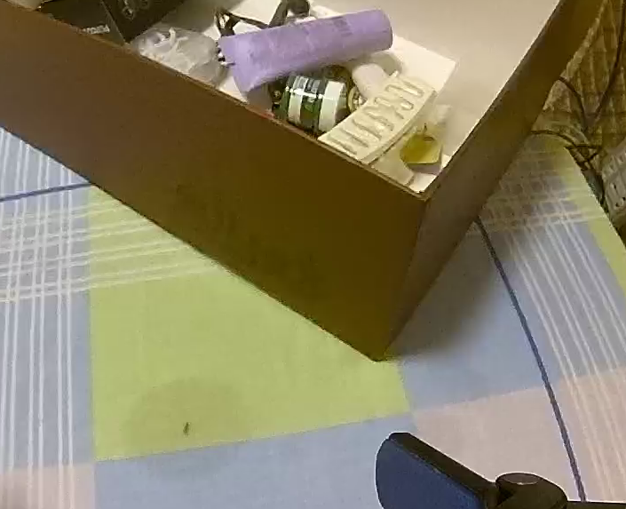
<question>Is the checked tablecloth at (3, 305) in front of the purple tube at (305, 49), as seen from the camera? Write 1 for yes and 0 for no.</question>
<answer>1</answer>
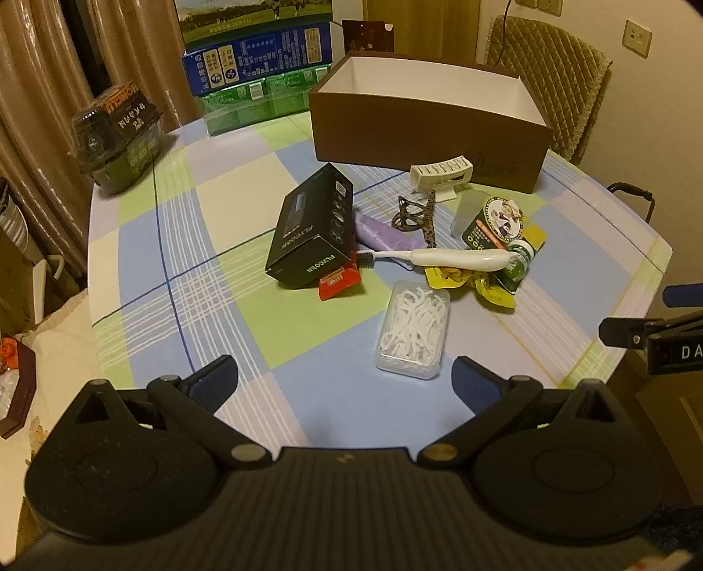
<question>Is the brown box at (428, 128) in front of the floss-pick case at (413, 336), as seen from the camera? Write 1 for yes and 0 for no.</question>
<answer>0</answer>
